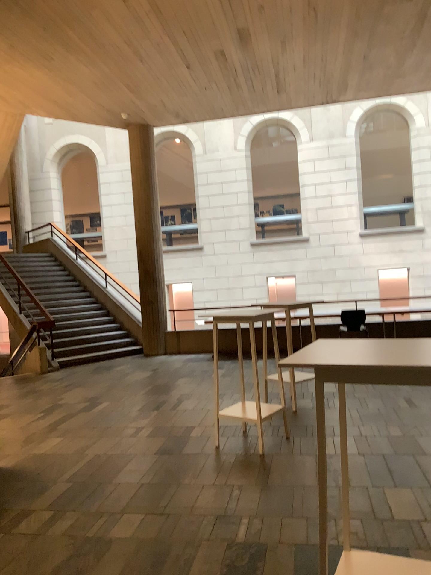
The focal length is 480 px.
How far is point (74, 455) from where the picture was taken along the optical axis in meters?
4.18

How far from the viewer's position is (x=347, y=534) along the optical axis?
2605 mm

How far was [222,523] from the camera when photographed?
2.87 m

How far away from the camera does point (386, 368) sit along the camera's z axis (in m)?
1.51

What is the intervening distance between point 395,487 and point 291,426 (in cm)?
148

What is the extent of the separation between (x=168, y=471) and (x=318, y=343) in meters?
2.29

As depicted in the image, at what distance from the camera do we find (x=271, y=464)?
12.1 ft

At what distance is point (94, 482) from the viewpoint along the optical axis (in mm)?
3586

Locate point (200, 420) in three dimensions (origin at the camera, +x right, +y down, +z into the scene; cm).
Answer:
(-17, 139, 497)

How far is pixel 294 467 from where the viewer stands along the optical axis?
3.62 m

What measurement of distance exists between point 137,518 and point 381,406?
2963 millimetres

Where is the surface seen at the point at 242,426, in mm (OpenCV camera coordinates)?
(251, 1356, 4613)

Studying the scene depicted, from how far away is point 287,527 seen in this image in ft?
9.12

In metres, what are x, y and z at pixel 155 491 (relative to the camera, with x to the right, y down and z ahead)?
(-0.43, 1.44, 3.36)

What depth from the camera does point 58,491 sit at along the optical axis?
346 cm
